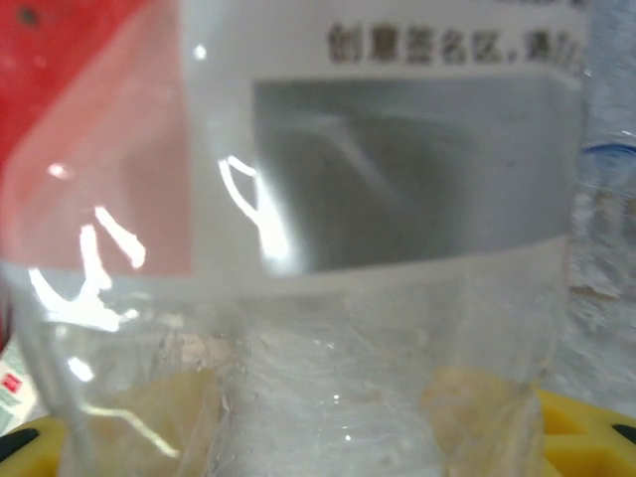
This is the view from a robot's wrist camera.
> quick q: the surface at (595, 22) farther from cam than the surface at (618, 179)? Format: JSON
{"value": true}
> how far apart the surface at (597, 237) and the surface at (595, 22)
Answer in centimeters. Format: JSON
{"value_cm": 13.5}
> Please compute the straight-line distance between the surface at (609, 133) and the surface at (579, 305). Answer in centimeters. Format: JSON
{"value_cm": 9.7}
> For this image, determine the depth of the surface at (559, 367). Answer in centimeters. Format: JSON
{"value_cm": 18.1}
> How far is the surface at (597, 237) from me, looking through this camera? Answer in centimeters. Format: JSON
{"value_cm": 19.3}
